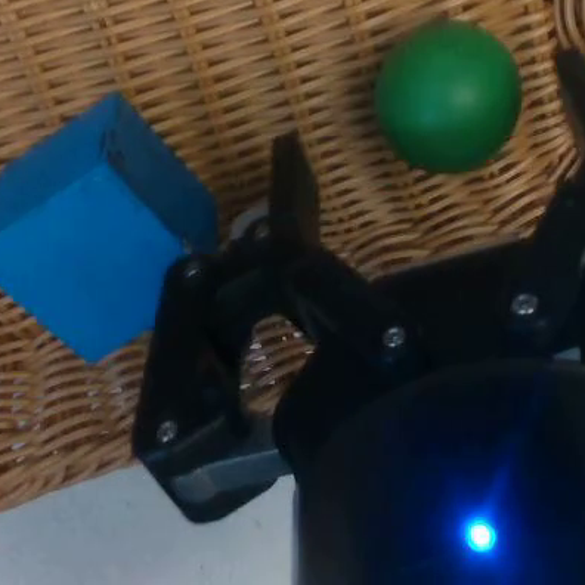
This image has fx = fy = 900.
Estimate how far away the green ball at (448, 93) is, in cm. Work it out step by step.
Physical size: about 4.4 cm
Edge pixels: (448, 19), (448, 172)
Apparent size = 172 - 19 = 153 px
Distance = focal length * physical size / apparent size = 900 * 4.4 / 153 = 25.9 cm
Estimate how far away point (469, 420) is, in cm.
11.6
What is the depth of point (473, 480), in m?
0.11
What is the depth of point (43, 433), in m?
0.29
